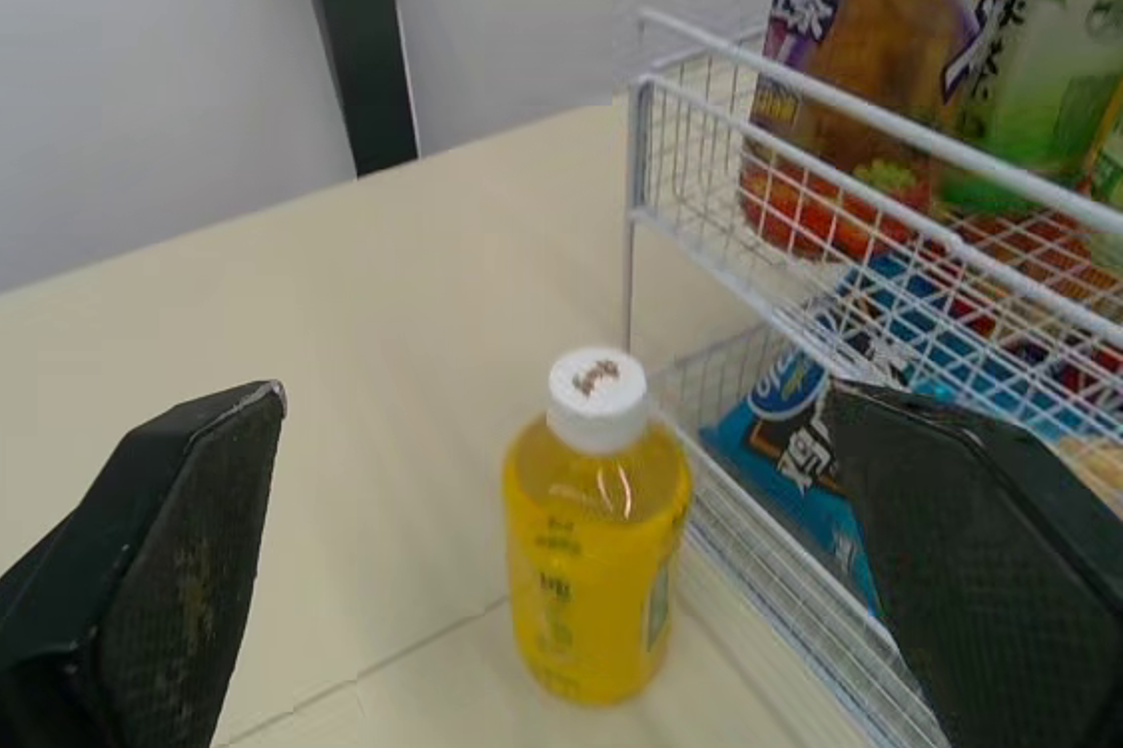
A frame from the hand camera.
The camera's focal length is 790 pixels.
check: width of the yellow bottle near <593, 539> < 10 centimeters?
=> Yes
I want to know how far the yellow bottle near <593, 539> is from the camera. (Unit: centimeters) Roughly is fine.
=> 24
